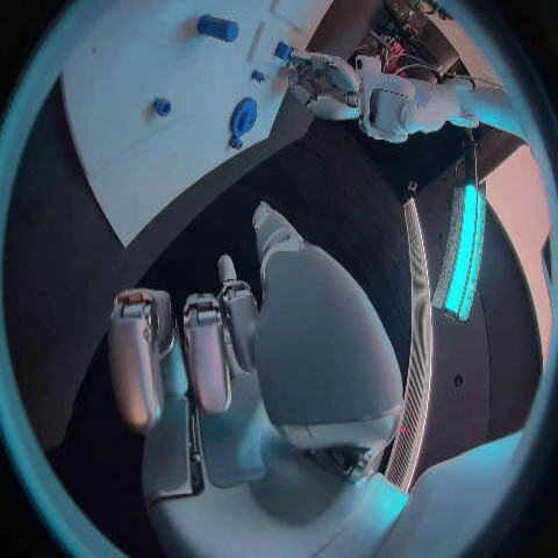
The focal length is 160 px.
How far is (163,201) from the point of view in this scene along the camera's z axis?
0.618ft

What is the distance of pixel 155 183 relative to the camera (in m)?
0.15

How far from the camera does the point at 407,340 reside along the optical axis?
106.5cm

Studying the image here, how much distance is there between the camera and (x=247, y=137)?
28.1 cm

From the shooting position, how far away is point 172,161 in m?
0.16

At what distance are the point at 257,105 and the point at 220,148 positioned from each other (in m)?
0.10

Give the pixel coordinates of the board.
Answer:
(140,141)

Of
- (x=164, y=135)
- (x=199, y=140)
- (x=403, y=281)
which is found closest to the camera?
(x=164, y=135)

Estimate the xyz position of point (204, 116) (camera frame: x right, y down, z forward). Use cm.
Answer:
(-9.4, -17.2, 15.2)

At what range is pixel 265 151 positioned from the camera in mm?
426

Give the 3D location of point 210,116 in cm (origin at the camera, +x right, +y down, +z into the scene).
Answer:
(-8.9, -18.1, 16.2)

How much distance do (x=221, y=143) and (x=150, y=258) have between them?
8.40 inches

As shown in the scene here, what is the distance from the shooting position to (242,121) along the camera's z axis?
8.27 inches

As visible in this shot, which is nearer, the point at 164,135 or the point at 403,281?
the point at 164,135

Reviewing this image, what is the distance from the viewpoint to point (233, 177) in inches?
14.22

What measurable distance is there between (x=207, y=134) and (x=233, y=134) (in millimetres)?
67
